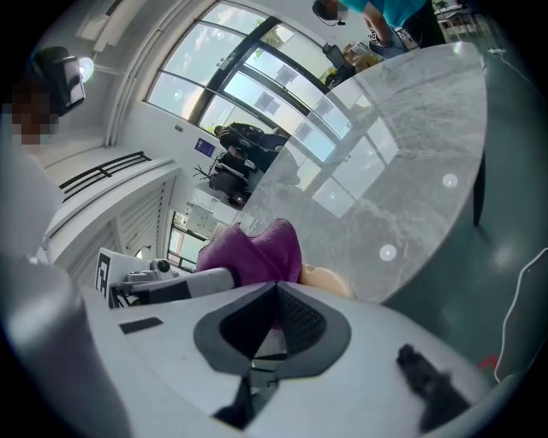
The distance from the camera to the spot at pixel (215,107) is 2.42 m.
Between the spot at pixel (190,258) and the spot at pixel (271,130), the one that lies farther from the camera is the spot at pixel (190,258).
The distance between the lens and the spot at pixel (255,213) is 0.46 m.
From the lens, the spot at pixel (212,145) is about 2.66 m away.
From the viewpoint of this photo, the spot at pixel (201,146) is 2.64 m away.
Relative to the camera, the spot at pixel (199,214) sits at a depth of 3.12 m.
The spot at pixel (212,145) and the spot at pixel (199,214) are 1.77 m apart.
